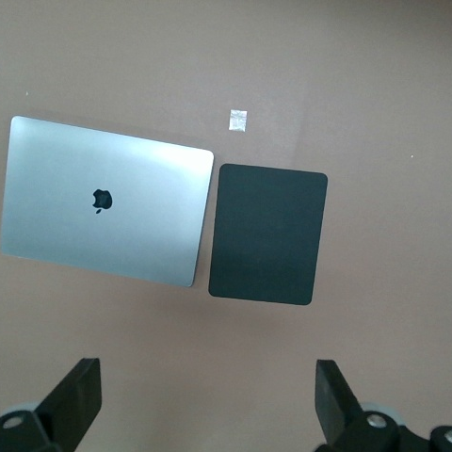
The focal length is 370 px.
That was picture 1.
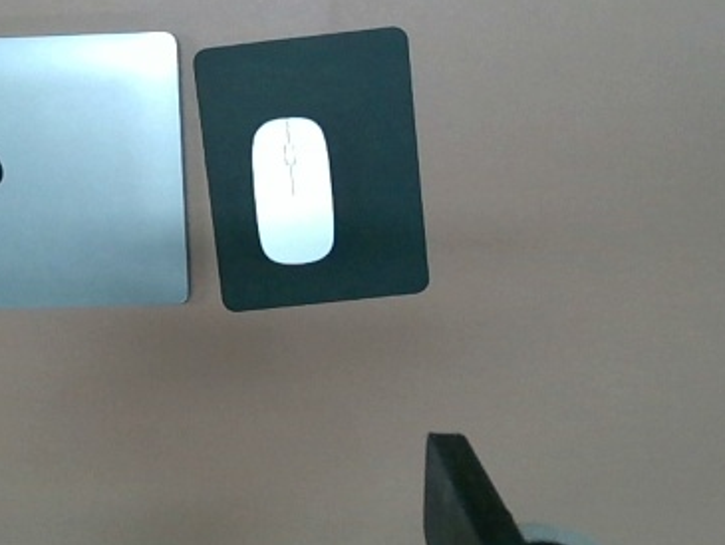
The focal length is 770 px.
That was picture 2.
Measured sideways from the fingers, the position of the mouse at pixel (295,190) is 4.5 cm to the right.
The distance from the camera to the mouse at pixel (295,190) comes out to 59.6 cm.
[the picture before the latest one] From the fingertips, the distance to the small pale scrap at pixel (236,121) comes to 43.5 cm.
